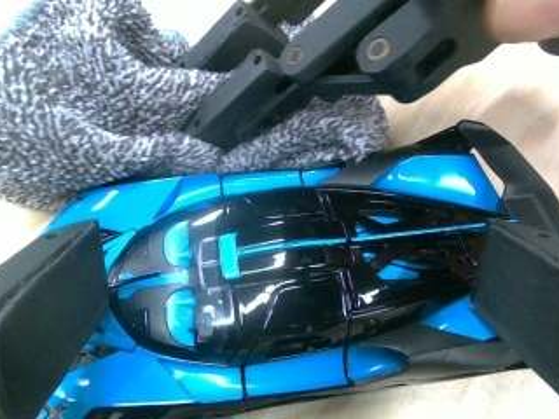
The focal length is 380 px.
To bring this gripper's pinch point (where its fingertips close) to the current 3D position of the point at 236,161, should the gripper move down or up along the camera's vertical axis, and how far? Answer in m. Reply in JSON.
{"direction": "up", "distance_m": 0.021}

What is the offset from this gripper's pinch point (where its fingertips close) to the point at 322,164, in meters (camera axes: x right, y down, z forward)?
(0.011, -0.020, 0.004)

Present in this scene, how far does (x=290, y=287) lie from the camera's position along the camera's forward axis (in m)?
0.087

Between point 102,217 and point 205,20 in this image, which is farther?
point 205,20

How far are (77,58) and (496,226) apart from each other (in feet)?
0.357

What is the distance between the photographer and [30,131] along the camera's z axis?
0.302 feet

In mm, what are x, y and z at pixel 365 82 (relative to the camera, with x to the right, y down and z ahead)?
(20, -30, 90)

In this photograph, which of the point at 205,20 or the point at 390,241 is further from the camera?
the point at 205,20

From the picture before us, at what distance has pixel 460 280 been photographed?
0.323ft

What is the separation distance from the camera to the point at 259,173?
114 millimetres

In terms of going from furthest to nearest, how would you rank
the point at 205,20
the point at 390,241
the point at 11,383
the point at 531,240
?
the point at 205,20 → the point at 390,241 → the point at 531,240 → the point at 11,383

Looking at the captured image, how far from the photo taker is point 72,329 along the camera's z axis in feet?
0.220

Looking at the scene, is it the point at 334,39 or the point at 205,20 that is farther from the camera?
the point at 205,20

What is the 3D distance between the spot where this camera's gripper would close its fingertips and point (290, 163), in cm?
2.1

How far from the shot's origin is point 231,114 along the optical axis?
10.7cm

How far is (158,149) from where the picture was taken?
0.105m

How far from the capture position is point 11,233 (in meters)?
0.121

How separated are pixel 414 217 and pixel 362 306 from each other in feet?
0.097

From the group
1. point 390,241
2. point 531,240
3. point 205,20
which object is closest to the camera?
point 531,240

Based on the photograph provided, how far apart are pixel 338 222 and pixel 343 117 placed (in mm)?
32

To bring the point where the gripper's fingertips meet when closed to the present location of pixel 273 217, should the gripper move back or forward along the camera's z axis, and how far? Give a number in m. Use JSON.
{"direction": "back", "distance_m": 0.018}

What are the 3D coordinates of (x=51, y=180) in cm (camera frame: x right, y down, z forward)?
(-6.4, -0.8, 10.1)

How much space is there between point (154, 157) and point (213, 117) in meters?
0.020

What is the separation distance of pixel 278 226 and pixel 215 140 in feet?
0.124

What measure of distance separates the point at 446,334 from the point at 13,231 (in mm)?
135

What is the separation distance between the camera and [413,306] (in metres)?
0.093

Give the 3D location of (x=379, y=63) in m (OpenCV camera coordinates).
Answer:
(0.021, -0.031, 0.081)
